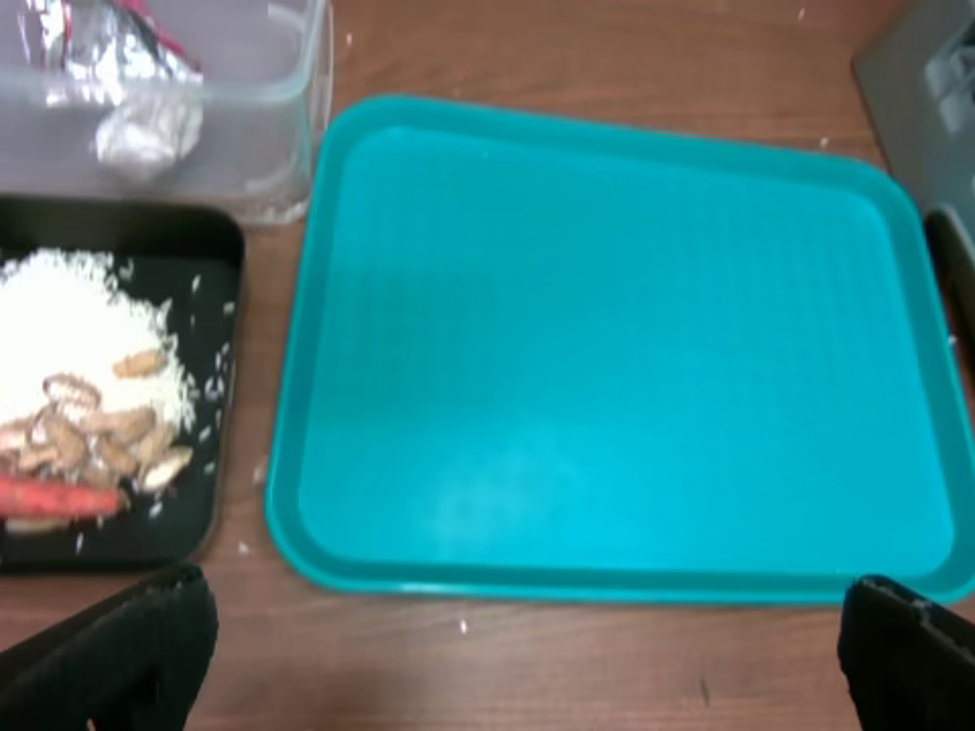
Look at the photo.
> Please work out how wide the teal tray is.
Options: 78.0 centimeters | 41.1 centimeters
41.1 centimeters
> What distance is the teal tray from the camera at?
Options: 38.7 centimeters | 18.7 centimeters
38.7 centimeters
